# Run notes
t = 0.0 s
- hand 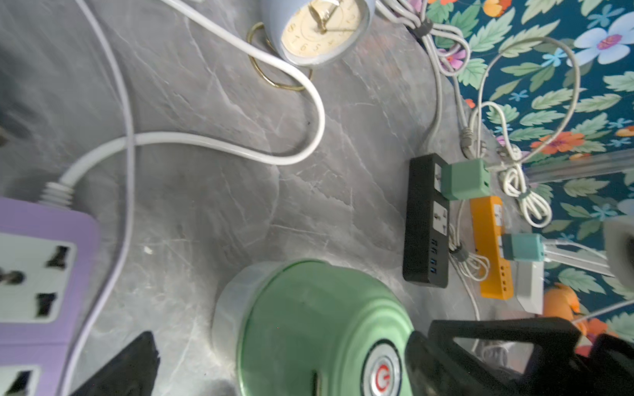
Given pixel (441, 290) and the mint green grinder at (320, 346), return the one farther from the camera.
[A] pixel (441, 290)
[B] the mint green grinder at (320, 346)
A

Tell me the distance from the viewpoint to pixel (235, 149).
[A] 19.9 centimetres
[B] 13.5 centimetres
A

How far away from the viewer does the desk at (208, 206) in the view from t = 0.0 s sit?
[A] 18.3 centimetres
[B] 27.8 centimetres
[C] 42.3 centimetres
A

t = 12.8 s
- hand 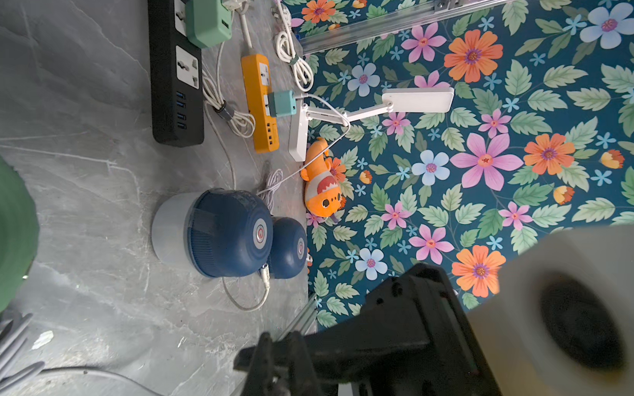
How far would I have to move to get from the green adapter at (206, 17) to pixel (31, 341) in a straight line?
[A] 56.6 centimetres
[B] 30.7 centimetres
B

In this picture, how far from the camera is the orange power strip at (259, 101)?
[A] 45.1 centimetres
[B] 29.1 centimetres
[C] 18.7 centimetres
A

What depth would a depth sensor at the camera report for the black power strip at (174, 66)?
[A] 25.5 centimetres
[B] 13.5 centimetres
A

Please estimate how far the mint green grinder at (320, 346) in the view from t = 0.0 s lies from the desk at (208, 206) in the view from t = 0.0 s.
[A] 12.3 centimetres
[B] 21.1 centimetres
A

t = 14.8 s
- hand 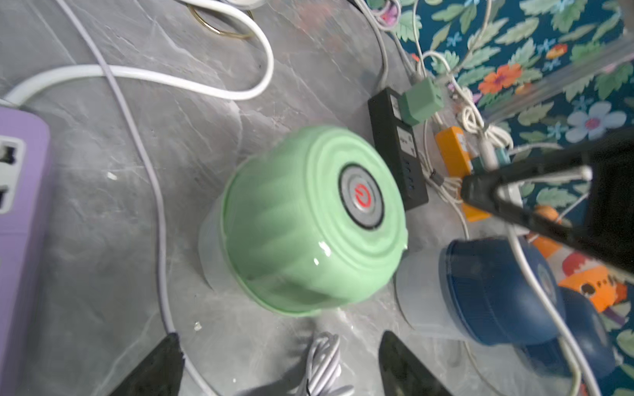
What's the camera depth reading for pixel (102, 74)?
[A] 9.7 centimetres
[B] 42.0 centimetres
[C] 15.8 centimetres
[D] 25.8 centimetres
C

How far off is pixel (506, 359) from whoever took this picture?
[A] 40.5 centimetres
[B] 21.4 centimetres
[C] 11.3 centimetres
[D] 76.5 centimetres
A

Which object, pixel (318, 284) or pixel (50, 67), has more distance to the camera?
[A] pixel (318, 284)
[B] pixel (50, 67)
B

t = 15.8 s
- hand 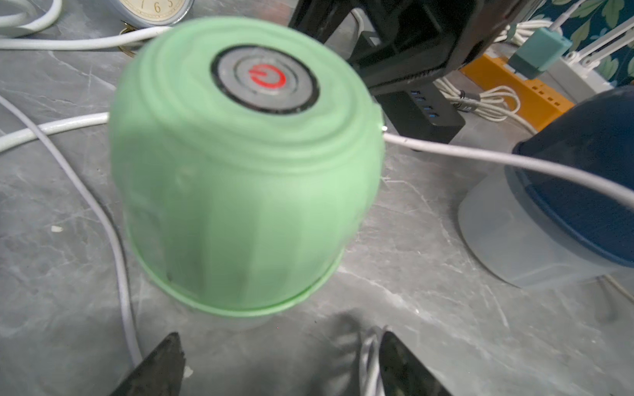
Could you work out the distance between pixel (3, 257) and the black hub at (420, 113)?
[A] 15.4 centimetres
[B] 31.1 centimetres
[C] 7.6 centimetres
B

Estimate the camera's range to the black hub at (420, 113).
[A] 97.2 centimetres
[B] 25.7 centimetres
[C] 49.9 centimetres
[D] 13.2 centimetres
B

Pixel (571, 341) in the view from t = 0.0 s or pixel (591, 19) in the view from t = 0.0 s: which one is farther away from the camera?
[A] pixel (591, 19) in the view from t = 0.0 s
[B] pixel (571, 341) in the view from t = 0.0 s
A

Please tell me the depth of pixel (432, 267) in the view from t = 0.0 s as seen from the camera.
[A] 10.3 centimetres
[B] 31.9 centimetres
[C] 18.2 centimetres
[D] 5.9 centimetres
B

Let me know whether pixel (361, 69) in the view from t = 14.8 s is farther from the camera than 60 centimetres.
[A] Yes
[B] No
B

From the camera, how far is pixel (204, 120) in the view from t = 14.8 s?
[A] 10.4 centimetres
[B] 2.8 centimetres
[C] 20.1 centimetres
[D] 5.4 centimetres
C

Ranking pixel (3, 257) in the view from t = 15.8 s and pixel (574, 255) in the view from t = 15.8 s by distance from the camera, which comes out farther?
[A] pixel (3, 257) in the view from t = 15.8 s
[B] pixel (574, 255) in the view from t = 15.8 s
B

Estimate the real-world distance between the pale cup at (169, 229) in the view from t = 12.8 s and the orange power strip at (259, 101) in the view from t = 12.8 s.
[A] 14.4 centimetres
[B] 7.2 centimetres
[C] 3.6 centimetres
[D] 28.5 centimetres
D

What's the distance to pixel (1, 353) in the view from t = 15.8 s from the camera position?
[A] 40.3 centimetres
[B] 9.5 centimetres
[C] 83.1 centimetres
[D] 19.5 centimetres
B

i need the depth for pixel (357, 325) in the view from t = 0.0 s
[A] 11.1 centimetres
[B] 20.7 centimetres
A

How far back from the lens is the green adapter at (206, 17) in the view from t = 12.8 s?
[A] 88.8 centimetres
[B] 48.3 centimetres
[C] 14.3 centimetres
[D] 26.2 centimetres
D

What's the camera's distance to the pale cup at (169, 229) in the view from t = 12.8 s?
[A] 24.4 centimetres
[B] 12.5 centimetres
A

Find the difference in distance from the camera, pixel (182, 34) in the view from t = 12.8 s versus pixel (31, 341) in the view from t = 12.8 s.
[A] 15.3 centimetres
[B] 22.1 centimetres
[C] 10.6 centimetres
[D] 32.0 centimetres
C

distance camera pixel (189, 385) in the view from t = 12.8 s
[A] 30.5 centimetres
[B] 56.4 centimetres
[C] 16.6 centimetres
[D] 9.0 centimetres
A

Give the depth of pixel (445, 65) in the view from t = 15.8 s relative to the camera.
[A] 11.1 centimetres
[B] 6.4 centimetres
A

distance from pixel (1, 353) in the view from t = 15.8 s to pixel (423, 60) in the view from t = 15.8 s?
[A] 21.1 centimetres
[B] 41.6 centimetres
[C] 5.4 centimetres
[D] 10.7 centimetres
A

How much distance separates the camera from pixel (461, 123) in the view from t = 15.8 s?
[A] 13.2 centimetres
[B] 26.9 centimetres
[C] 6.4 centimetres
B

